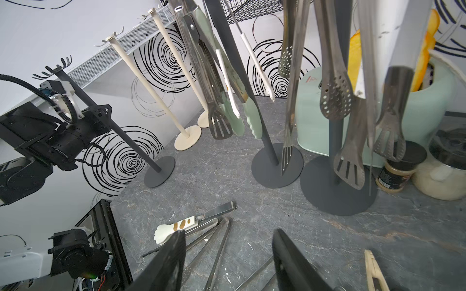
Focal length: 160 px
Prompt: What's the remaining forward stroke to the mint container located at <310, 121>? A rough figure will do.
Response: 28cm.

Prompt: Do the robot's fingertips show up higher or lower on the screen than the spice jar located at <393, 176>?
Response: Lower.

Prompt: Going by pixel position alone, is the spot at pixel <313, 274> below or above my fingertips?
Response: Below.

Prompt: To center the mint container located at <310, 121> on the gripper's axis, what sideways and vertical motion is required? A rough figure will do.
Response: Right by 18cm, down by 3cm.

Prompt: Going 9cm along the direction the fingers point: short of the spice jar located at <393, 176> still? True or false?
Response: True.

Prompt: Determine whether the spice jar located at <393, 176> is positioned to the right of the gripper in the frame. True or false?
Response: True.

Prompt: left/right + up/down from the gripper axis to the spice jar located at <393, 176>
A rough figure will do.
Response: Right by 28cm, down by 8cm.

